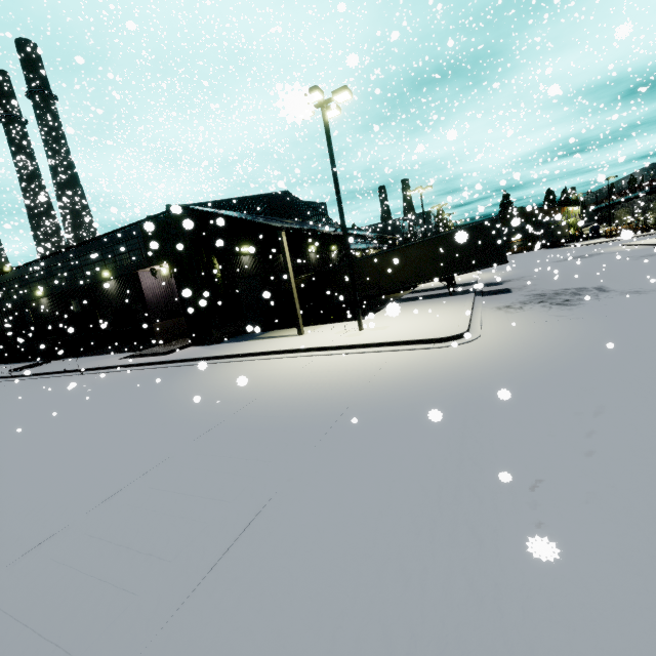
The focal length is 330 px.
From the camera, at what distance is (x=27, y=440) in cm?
936

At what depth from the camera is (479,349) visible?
10039 millimetres

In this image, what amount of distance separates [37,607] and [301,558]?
3.03m

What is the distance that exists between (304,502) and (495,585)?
2433mm

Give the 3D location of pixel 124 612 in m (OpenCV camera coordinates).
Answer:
(-2.12, 2.96, 3.42)

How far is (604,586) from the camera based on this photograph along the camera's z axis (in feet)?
9.24

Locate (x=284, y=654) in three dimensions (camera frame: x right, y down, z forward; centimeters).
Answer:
(-37, 275, 276)

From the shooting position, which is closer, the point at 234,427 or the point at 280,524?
the point at 280,524

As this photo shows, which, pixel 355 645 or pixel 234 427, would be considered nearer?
pixel 355 645

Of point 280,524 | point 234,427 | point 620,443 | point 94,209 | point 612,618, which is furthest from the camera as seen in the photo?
point 94,209

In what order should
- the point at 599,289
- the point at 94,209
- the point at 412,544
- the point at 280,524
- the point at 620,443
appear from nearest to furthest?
1. the point at 412,544
2. the point at 280,524
3. the point at 620,443
4. the point at 94,209
5. the point at 599,289

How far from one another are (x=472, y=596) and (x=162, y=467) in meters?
5.62

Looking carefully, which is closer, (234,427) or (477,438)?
(477,438)

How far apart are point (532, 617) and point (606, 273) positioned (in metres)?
24.4

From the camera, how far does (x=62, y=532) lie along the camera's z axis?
16.2ft

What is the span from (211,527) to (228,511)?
300 millimetres

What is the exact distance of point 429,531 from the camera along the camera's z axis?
146 inches

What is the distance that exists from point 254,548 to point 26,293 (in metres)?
33.9

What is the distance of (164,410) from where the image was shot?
9.72 metres

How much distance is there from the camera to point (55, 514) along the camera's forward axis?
543 centimetres

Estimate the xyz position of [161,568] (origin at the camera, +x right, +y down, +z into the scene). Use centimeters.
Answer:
(-198, 286, 390)

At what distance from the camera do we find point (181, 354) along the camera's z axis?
58.7 ft

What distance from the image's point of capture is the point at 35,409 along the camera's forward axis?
12781 millimetres
